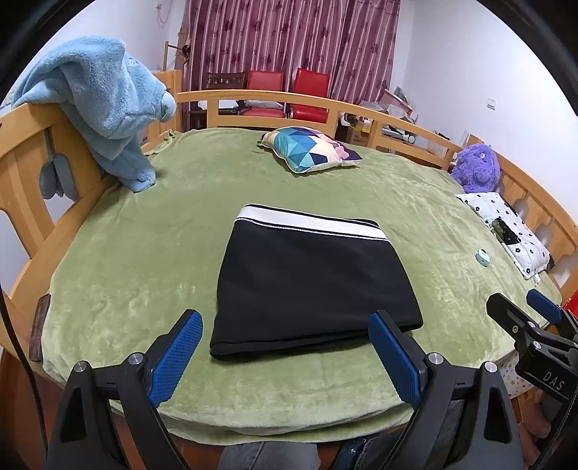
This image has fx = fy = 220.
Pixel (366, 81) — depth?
Estimated at 1.898 m.

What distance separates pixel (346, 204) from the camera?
0.653 m from the camera.

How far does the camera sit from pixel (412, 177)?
Approximately 0.996 m.

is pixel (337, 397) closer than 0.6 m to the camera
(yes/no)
Yes

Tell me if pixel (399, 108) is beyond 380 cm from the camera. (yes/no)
No

